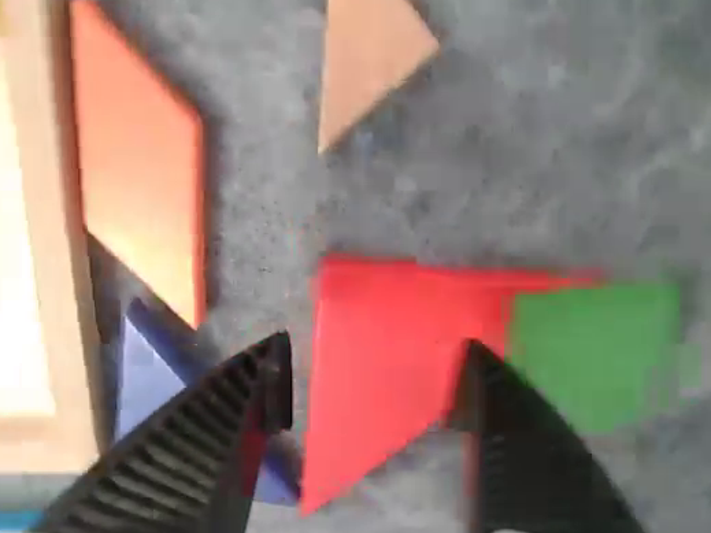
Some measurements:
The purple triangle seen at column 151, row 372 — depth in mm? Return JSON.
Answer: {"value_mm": 147}
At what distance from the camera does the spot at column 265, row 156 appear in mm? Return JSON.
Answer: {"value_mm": 145}
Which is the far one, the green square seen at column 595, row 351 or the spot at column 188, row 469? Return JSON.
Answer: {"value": "green square seen at column 595, row 351"}
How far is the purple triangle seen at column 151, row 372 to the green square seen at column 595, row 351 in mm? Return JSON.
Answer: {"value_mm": 106}
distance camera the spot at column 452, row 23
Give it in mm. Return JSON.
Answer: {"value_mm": 136}
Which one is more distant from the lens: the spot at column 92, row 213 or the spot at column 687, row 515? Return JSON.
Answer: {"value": "spot at column 687, row 515"}
